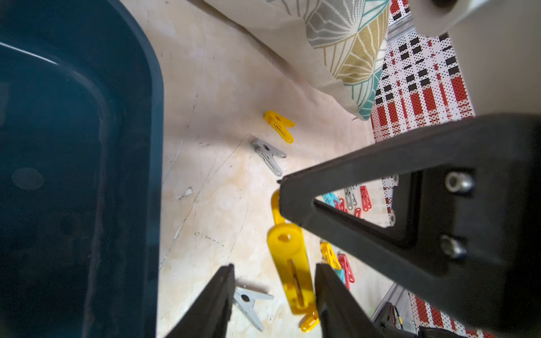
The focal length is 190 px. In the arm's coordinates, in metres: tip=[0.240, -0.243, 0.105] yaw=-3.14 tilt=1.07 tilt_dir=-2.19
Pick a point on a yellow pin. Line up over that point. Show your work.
Yellow pin: at (288, 251)
Where the gripper would land: (273, 274)
Gap right in the image: about -0.008 m (measured parallel to the ground, though from here the point appears right of the landing spot)
Gap up in the image: about 0.012 m
Image right, in the arm's axes = (cos(yaw), sin(yaw)) = (cos(-3.14), sin(-3.14)) = (-1.000, -0.002)
Image up, in the arm's axes = (-sin(yaw), cos(yaw)) = (0.002, -1.000)
Move = gap right * image right + gap up * image up = -0.008 * (-1.000, -0.002) + 0.012 * (0.002, -1.000) = (0.008, -0.012) m
Target = tip + move = (0.240, -0.243) + (0.008, -0.012) = (0.248, -0.255) m
Distance to move = sqrt(0.008^2 + (-0.012)^2) = 0.014 m
Already lined up (within 0.02 m)? 0.014 < 0.02, so yes
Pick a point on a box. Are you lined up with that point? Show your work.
Box: at (157, 147)
Where the gripper would land: (273, 274)
Gap right in the image: about -0.054 m
Gap up in the image: about 0.056 m
Image right, in the arm's axes = (cos(yaw), sin(yaw)) = (cos(-3.14), sin(-3.14)) = (-1.000, -0.002)
Image up, in the arm's axes = (-sin(yaw), cos(yaw)) = (0.002, -1.000)
Move = gap right * image right + gap up * image up = -0.054 * (-1.000, -0.002) + 0.056 * (0.002, -1.000) = (0.054, -0.056) m
Target = tip + move = (0.240, -0.243) + (0.054, -0.056) = (0.294, -0.299) m
Distance to move = sqrt(0.054^2 + (-0.056)^2) = 0.078 m
Lined up (within 0.02 m)? 0.078 >= 0.02, so no
